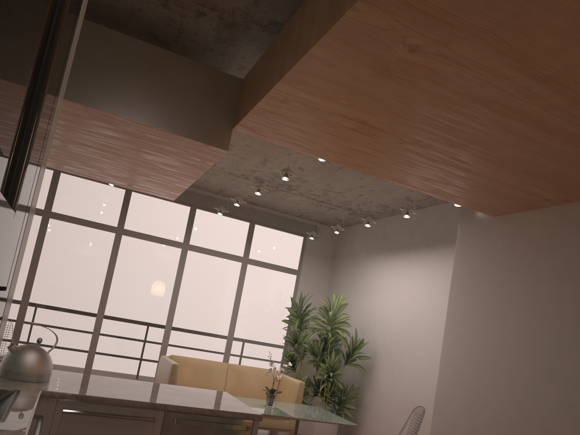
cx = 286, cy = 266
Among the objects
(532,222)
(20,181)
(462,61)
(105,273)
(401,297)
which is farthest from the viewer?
(105,273)

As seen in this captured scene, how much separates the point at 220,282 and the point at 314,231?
1.75 metres

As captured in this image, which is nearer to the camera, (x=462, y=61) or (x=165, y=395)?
(x=462, y=61)

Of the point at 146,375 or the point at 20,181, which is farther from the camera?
the point at 146,375

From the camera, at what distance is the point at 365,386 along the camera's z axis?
723 centimetres

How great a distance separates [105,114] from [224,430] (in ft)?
7.30

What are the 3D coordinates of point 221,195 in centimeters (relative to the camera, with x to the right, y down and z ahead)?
(-107, -116, 819)

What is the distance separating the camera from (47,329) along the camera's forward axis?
23.3ft

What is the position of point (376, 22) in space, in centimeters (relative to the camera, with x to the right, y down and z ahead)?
(40, -107, 219)

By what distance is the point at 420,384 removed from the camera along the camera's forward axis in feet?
20.2

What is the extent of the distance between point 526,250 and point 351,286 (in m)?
4.11

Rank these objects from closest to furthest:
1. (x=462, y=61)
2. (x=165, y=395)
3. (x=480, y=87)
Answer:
(x=462, y=61) < (x=480, y=87) < (x=165, y=395)

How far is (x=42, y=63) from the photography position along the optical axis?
0.33 meters

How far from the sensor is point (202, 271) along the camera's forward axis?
804cm

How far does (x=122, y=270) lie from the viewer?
755cm

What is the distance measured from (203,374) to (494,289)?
12.8 ft

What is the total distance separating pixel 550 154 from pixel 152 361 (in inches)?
245

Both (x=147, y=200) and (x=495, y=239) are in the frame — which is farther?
(x=147, y=200)

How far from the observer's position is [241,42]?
3.64m

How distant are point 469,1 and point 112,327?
6.71m

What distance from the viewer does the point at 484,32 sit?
2.13 metres

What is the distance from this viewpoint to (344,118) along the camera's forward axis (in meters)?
3.18

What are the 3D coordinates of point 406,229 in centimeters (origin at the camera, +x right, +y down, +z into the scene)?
(172, -53, 714)
